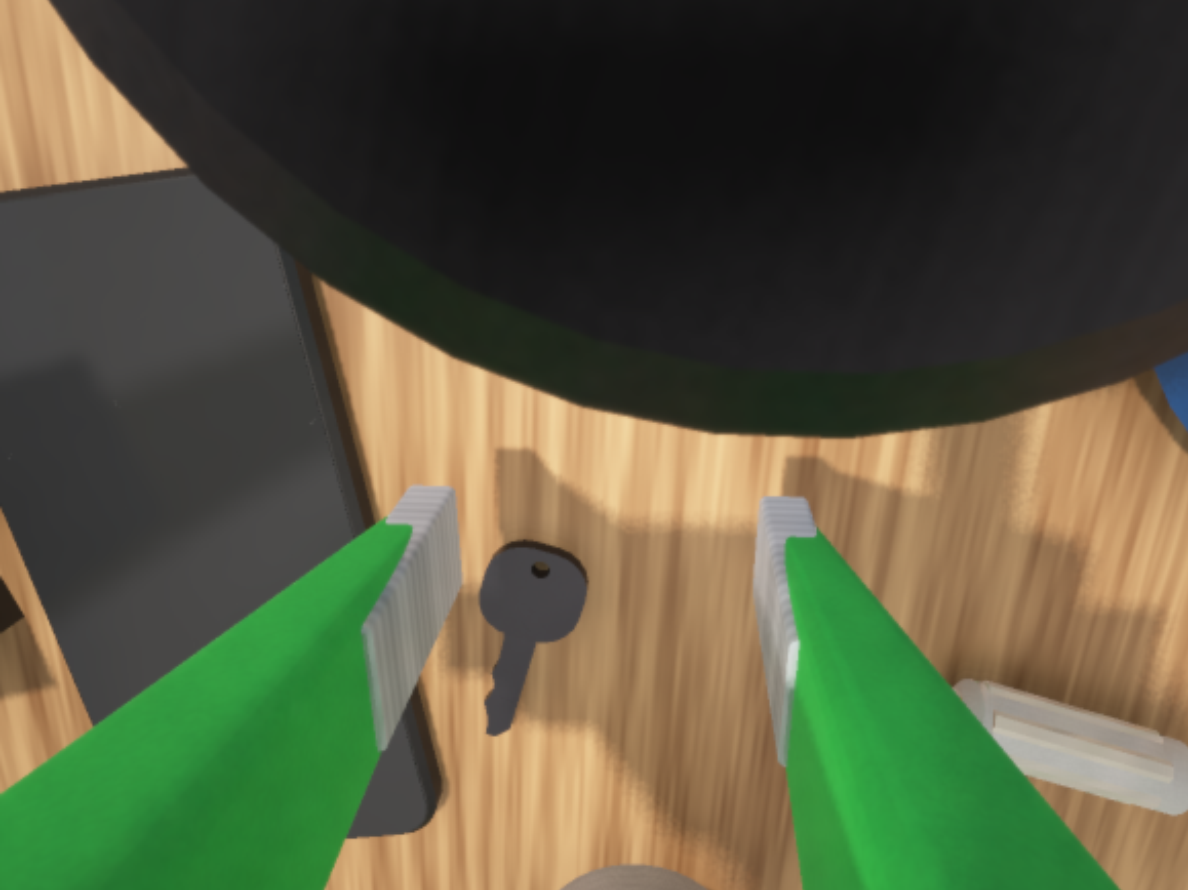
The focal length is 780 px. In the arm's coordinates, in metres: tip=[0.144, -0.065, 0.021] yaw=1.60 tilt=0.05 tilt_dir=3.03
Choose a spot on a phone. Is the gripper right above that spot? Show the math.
Phone: at (173, 439)
Spot straight below the gripper: (620, 464)
Gap right in the image: about -0.087 m
Gap up in the image: about 0.007 m
Image right, in the arm's axes = (cos(yaw), sin(yaw)) = (cos(1.60), sin(1.60)) = (-0.029, 1.000)
Image up, in the arm's axes = (-sin(yaw), cos(yaw)) = (-1.000, -0.029)
Move = gap right * image right + gap up * image up = -0.087 * (-0.029, 1.000) + 0.007 * (-1.000, -0.029) = (-0.004, -0.087) m
New position = tip + move = (0.144, -0.065) + (-0.004, -0.087) = (0.140, -0.152) m
Distance to move = sqrt((-0.004)^2 + (-0.087)^2) = 0.087 m
Lined up (within 0.02 m)? 0.087 >= 0.02, so no
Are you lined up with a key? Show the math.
Key: at (526, 616)
Spot straight below the gripper: (620, 464)
Gap right in the image: about -0.020 m
Gap up in the image: about -0.034 m
Image right, in the arm's axes = (cos(yaw), sin(yaw)) = (cos(1.60), sin(1.60)) = (-0.029, 1.000)
Image up, in the arm's axes = (-sin(yaw), cos(yaw)) = (-1.000, -0.029)
Move = gap right * image right + gap up * image up = -0.020 * (-0.029, 1.000) + (-0.034) * (-1.000, -0.029) = (0.035, -0.019) m
New position = tip + move = (0.144, -0.065) + (0.035, -0.019) = (0.179, -0.084) m
Distance to move = sqrt(0.035^2 + (-0.019)^2) = 0.040 m
Lined up (within 0.02 m)? 0.040 >= 0.02, so no
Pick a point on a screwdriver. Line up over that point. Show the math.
Screwdriver: at (1106, 755)
Spot straight below the gripper: (620, 464)
Gap right in the image: about 0.102 m
Gap up in the image: about -0.056 m
Image right, in the arm's axes = (cos(yaw), sin(yaw)) = (cos(1.60), sin(1.60)) = (-0.029, 1.000)
Image up, in the arm's axes = (-sin(yaw), cos(yaw)) = (-1.000, -0.029)
Move = gap right * image right + gap up * image up = 0.102 * (-0.029, 1.000) + (-0.056) * (-1.000, -0.029) = (0.053, 0.104) m
New position = tip + move = (0.144, -0.065) + (0.053, 0.104) = (0.197, 0.039) m
Distance to move = sqrt(0.053^2 + 0.104^2) = 0.117 m
Lined up already (within 0.02 m)? 0.117 >= 0.02, so no
